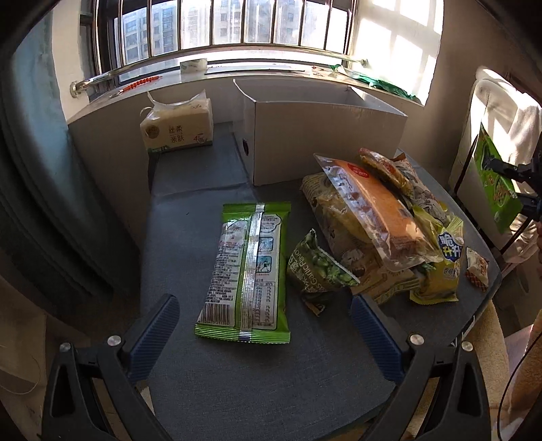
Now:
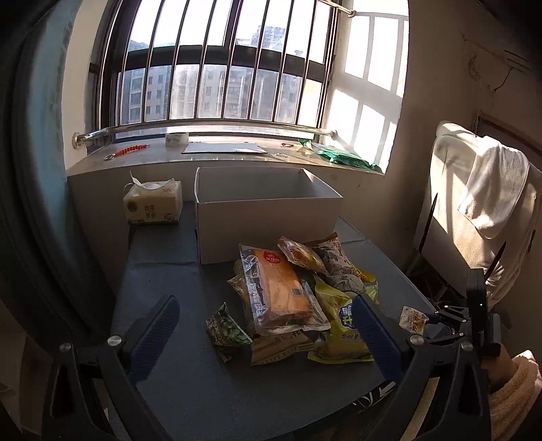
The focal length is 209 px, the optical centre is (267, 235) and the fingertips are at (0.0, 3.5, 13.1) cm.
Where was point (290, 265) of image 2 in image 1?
[381, 182]
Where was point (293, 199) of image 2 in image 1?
[362, 109]
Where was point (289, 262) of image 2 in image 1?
[384, 176]
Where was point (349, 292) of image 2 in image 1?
[435, 219]
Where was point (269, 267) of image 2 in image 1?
[362, 181]
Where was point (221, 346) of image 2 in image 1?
[313, 294]
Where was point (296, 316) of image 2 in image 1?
[417, 243]
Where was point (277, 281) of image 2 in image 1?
[380, 199]
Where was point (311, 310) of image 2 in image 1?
[423, 237]
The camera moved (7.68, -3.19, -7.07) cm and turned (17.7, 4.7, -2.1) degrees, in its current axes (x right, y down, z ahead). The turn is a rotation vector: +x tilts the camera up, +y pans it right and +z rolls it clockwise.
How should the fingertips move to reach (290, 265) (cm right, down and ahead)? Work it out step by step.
Match in image 1: (381, 182)
Lens distortion: too large to triangulate
Estimated depth ≈ 29.7 cm
Right of the camera ≈ 3.4 cm
Down from the camera ≈ 4.4 cm
From the fingertips = (right, down, depth) − fingertips = (3.4, 4.4, 29.7) − (0.0, 3.5, 13.1) = (3.4, 0.9, 16.6) cm
Between the fingers? no
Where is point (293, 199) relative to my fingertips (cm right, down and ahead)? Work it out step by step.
Match in image 1: (362, 109)
Lens distortion: too large to triangulate
Estimated depth ≈ 35.4 cm
Right of the camera ≈ 4.6 cm
Down from the camera ≈ -6.0 cm
From the fingertips = (right, down, depth) − fingertips = (4.6, -6.0, 35.4) − (0.0, 3.5, 13.1) = (4.6, -9.5, 22.3) cm
Between the fingers? no
